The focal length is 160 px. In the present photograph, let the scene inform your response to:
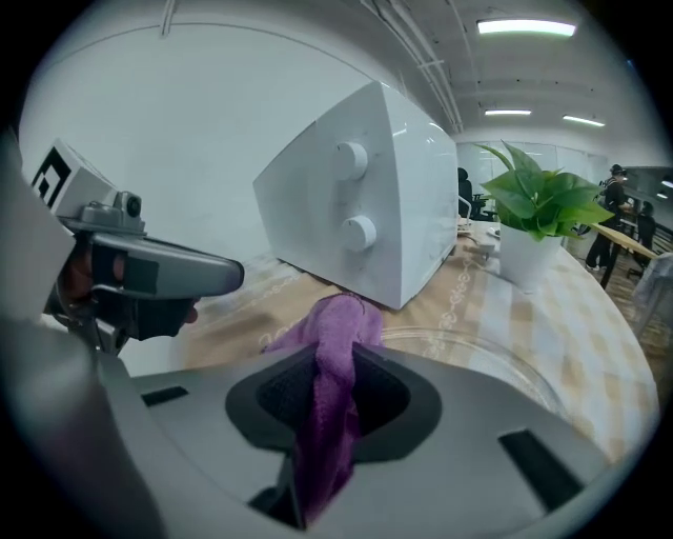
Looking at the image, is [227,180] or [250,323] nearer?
[250,323]

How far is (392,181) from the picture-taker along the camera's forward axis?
128 millimetres

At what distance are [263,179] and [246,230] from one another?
383 mm

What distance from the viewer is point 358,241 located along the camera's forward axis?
16.8cm

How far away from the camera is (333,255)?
245 mm

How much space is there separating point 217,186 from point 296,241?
52.0 centimetres

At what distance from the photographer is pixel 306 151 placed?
7.57 inches

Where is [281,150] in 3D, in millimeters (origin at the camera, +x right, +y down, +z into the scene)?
(-276, -586, 662)

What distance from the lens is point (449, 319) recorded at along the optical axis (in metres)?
0.168

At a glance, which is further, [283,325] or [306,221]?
[306,221]

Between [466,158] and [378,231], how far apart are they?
17.633 feet

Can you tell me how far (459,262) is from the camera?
26.4 centimetres

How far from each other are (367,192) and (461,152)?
17.747ft

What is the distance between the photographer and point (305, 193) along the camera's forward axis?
0.236 metres

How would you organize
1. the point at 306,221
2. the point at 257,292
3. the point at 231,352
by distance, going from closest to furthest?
the point at 231,352 → the point at 306,221 → the point at 257,292

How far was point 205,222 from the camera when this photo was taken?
520mm

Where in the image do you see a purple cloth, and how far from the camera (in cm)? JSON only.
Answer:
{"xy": [334, 338], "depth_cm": 9.5}

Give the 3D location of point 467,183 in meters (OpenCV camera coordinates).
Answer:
(1.547, -0.994, 1.434)
